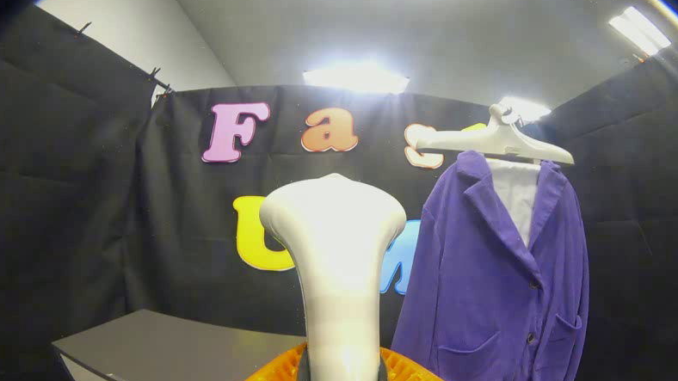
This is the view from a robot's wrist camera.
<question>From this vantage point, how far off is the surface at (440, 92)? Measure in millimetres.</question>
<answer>Maybe 3027 mm.</answer>
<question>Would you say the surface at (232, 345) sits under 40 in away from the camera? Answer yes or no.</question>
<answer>Yes.</answer>
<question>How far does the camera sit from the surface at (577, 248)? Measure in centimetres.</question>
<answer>The camera is 40.1 cm from the surface at (577, 248).</answer>
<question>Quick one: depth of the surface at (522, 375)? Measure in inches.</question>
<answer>That's 12.3 in.</answer>
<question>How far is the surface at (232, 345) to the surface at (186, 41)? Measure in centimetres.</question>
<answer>About 211.7 cm.</answer>
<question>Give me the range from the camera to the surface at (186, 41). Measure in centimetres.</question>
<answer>The surface at (186, 41) sits about 151.9 cm away.</answer>
